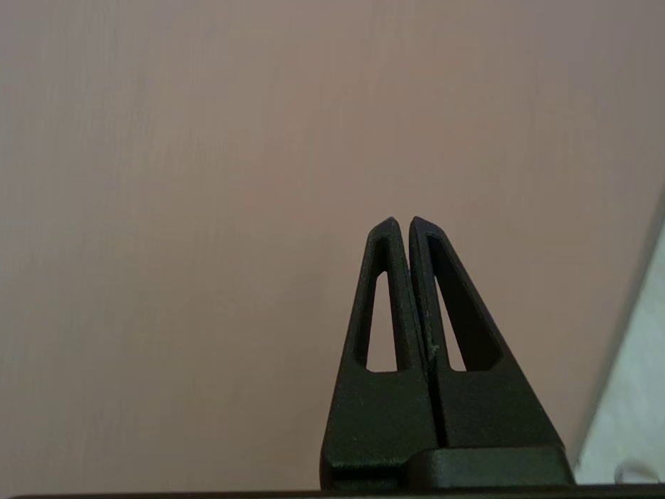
Prompt: Depth estimate for the spot at pixel 583,277, please.
Response: 59.4 centimeters

Prompt: How much distance separates the camera from the spot at pixel 656,110?
Response: 72.3 centimeters

Prompt: How far is the spot at pixel 634,199 located from the spot at pixel 650,314?
Response: 23.2 centimeters

Prompt: How much distance separates the camera from the spot at pixel 651,150?
Response: 74.8 centimeters

Prompt: how far the spot at pixel 651,150 from the spot at pixel 632,434
Response: 47.0 centimeters

Prompt: If I'm looking through this camera, how far away is the spot at pixel 650,314?
Response: 79.0 centimeters

